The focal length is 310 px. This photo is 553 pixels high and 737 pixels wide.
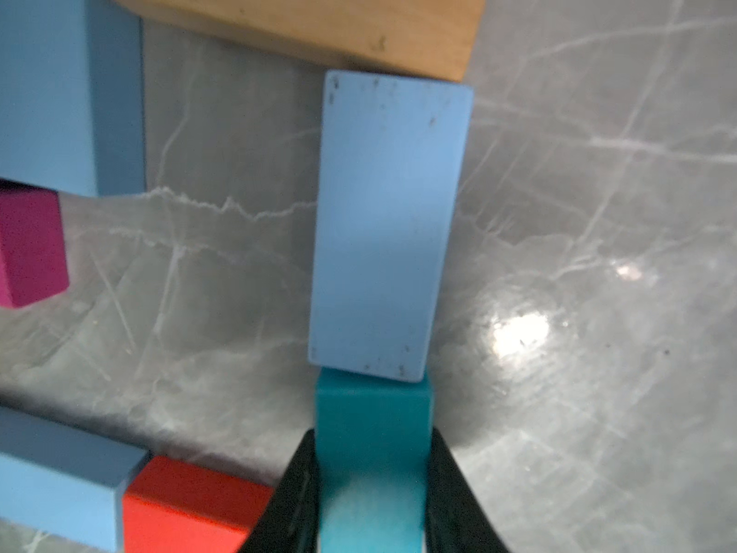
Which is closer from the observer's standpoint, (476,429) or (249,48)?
(249,48)

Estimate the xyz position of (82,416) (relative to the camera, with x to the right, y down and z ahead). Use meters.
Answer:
(-0.101, 0.046, 0.105)

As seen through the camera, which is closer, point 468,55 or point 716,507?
point 468,55

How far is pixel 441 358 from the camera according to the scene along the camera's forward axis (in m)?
0.09

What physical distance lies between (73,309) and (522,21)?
142mm

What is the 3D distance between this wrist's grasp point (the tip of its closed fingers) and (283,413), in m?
0.03

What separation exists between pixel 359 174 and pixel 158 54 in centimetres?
5.8

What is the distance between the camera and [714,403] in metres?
0.09

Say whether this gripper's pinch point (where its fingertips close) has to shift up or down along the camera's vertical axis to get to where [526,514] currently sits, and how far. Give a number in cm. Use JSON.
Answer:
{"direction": "down", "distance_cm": 2.2}

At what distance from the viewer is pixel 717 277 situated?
0.256 ft

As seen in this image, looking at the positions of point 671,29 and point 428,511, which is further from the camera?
point 428,511

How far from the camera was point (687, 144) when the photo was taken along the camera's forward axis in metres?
0.07

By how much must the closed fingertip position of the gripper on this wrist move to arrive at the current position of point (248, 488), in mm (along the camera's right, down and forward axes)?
(-37, 17, 7)

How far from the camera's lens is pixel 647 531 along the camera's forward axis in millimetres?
100

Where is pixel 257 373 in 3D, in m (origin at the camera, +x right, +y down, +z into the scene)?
(-0.034, 0.028, 0.095)

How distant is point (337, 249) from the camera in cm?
6.8

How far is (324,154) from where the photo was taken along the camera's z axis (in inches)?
2.49

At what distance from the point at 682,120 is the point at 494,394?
0.242 feet

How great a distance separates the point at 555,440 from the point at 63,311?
0.15 metres

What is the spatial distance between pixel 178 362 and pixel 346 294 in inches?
2.54

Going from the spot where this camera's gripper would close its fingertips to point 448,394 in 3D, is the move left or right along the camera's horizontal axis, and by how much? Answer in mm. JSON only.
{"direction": "right", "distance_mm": 27}

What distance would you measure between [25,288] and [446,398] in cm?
12.1

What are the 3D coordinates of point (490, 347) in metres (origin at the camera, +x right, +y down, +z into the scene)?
(0.033, 0.018, 0.087)

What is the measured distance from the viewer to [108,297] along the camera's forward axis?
0.09 metres

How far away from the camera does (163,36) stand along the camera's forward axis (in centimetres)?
7.1
